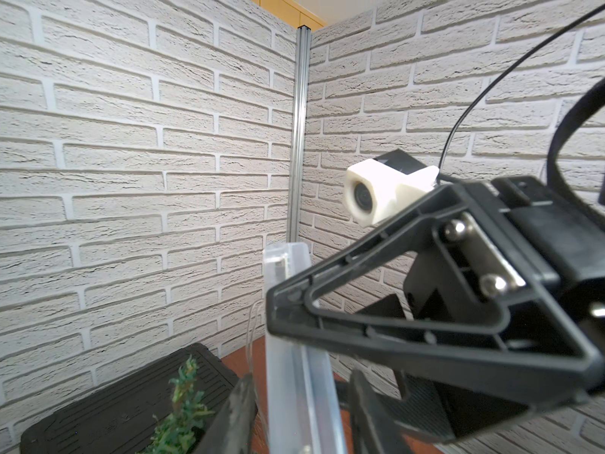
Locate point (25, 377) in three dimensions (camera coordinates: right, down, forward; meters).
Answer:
(-0.546, 0.277, 0.495)

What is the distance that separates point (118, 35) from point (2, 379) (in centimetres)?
64.7

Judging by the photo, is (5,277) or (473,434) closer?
(473,434)

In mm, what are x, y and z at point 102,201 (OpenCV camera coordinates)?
(-409, -48, 524)

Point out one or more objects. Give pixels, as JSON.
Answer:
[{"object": "clear box", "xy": [298, 394]}]

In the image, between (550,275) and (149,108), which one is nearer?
(550,275)

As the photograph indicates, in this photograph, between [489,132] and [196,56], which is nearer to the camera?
[489,132]

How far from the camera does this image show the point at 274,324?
0.098 meters

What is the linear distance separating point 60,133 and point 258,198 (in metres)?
0.453

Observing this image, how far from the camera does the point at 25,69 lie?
421 mm

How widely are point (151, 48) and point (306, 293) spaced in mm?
642

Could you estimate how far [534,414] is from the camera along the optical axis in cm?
8.0

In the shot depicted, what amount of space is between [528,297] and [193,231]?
2.274 feet

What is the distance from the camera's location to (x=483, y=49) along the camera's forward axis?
1.616ft

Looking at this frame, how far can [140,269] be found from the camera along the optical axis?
0.602 metres

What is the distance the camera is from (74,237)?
19.91 inches

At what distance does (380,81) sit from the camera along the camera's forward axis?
2.112ft

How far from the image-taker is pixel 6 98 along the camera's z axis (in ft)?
1.361
